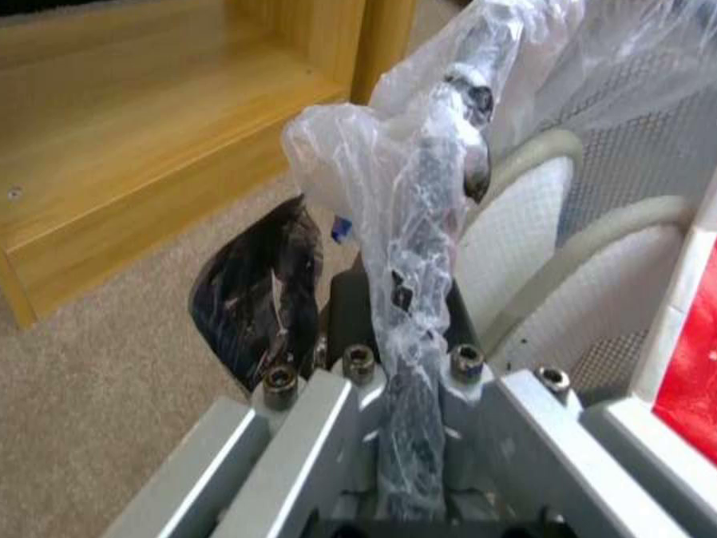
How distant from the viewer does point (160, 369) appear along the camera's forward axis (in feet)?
1.450

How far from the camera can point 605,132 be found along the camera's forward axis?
0.152 meters

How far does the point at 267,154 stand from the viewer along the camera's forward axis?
24.21 inches

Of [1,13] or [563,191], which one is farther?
[1,13]

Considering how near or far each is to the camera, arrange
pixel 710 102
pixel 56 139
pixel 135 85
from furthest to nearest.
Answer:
pixel 135 85 → pixel 56 139 → pixel 710 102

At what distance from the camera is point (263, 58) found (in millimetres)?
703

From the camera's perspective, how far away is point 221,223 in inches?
22.70

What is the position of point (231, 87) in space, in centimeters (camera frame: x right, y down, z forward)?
(-20.7, -22.2, 62.9)

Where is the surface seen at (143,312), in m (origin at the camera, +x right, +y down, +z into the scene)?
(-0.266, 0.040, 0.475)

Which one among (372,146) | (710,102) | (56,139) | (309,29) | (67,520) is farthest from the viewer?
(309,29)

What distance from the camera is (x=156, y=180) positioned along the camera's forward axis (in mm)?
483

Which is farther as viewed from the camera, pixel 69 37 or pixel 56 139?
pixel 69 37

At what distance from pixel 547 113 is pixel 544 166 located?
1.4cm

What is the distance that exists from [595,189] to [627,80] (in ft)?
0.109

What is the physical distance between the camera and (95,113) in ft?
1.737

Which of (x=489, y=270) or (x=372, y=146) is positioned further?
(x=489, y=270)

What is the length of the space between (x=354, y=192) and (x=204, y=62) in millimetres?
662

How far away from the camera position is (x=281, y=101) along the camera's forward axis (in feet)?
2.083

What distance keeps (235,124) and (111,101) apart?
0.574 feet

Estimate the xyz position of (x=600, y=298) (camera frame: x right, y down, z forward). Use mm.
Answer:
(91, 8, 148)

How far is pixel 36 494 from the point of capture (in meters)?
0.350

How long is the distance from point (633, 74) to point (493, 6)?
0.252 ft

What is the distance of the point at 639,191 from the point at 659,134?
1.8 cm
